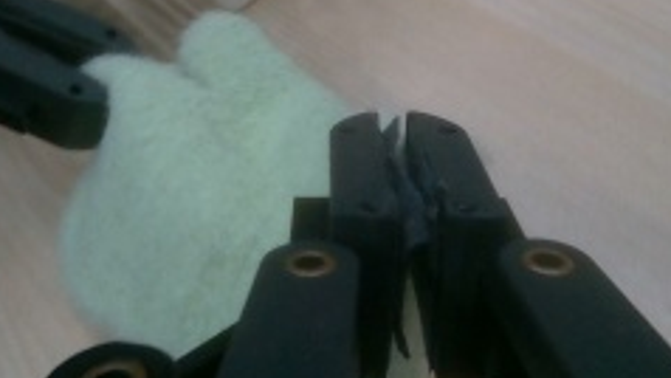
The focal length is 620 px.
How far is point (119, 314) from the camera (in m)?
0.114
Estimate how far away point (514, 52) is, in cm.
18.7
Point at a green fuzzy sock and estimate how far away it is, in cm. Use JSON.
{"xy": [212, 148], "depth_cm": 12.2}
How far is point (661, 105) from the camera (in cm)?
16.4
